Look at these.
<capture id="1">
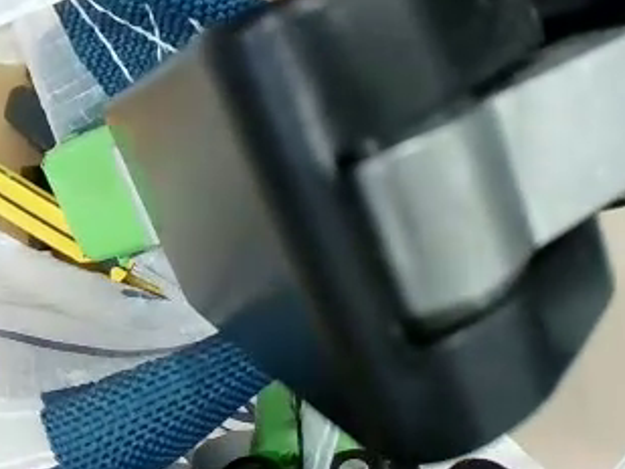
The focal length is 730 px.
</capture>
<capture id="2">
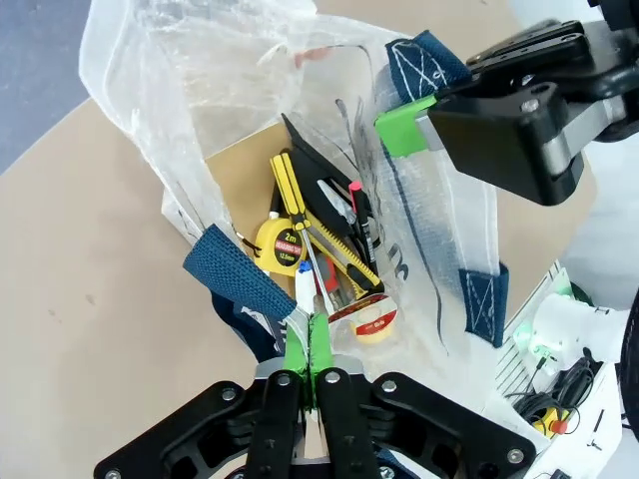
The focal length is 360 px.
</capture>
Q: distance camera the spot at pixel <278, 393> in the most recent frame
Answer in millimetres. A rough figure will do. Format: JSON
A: {"value_mm": 102}
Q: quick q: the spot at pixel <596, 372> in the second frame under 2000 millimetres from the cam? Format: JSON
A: {"value": true}
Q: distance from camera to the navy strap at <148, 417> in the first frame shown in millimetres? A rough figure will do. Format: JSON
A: {"value_mm": 104}
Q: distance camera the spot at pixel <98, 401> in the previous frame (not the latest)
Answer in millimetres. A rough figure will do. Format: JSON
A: {"value_mm": 103}
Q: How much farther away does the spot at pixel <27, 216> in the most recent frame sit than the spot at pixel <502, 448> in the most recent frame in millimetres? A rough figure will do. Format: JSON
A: {"value_mm": 239}
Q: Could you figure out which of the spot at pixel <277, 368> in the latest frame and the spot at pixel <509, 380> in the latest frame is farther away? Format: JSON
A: {"value": "spot at pixel <509, 380> in the latest frame"}
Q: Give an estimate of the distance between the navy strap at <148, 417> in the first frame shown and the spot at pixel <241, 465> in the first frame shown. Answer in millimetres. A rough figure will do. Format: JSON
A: {"value_mm": 18}
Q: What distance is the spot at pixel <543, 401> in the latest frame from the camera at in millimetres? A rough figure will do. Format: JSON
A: {"value_mm": 713}
